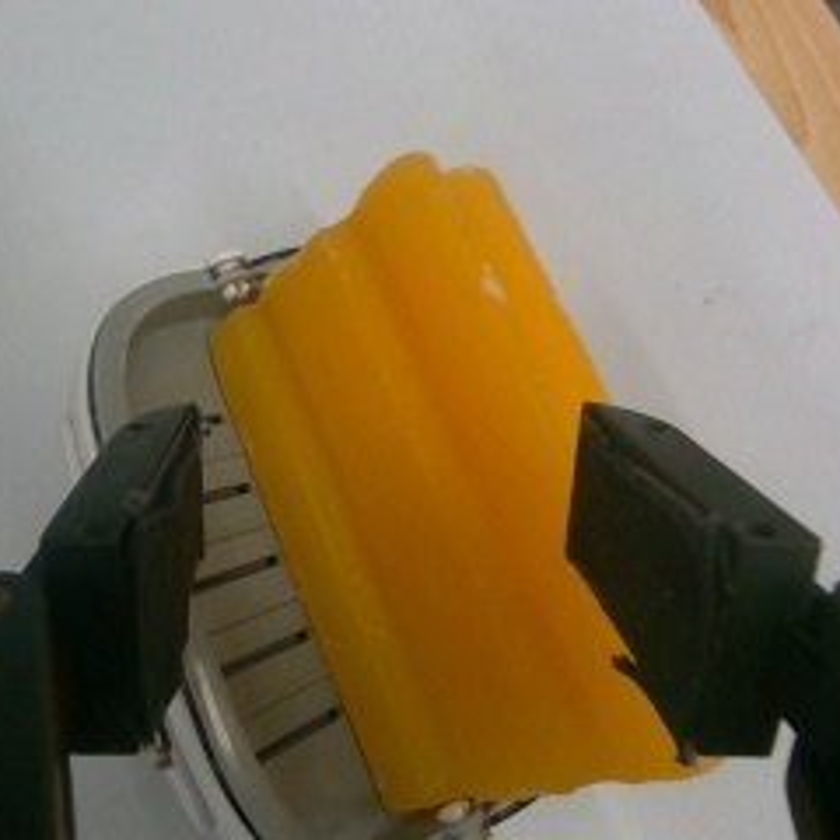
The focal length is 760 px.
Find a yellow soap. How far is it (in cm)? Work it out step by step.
Position in the image: (411, 376)
Edges: (347, 219), (564, 788)
Size in the image = √((564 − 347)² + (788 − 219)²) = 609 px
Actual size ≈ 11.4 cm
Depth = focal length × actual size ÷ size in the image = 760 × 11.4 ÷ 609 = 14.2 cm
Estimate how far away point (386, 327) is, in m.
0.150
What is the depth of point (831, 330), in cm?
22.1
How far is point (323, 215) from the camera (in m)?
0.224
